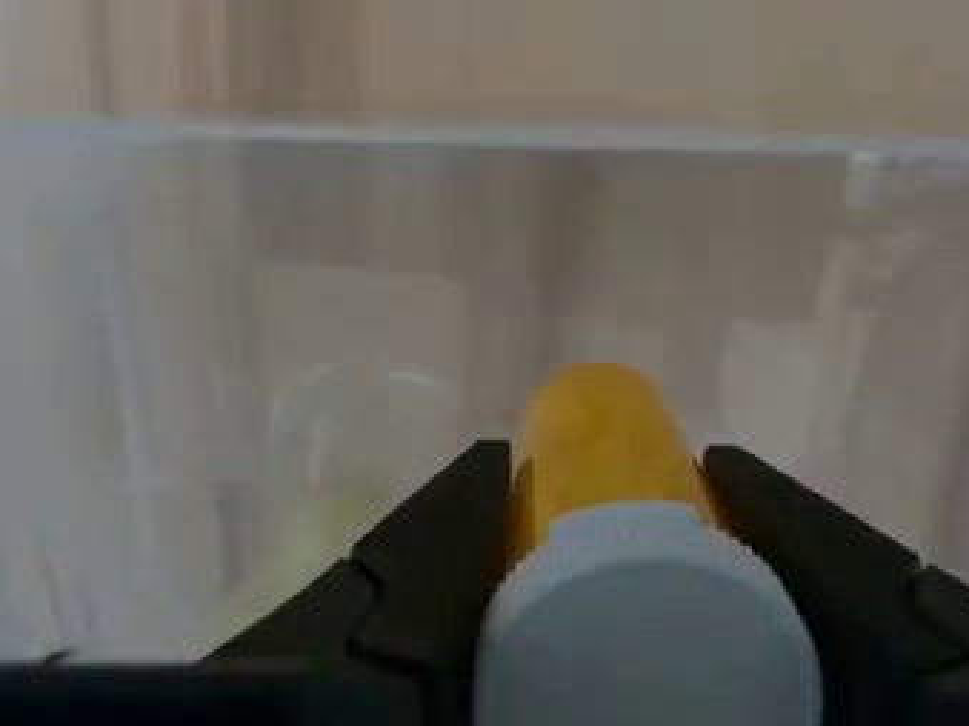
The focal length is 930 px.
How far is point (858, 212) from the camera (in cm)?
16.2
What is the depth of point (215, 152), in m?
0.173
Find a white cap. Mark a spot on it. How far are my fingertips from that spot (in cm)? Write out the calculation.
Where the fingertips would meet: at (619, 501), depth ≈ 11.0 cm
White cap: at (650, 690), depth ≈ 6.6 cm
Forward = object depth - fingertip depth = 6.6 - 11.0 = -4.4 cm
Right of the fingertips ≈ -0.2 cm
Down from the fingertips ≈ 0.6 cm
Distance = √(forward² + right² + down²) = √((-4.4)² + (-0.2)² + 0.6²) = 4.4 cm
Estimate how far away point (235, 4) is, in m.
0.164
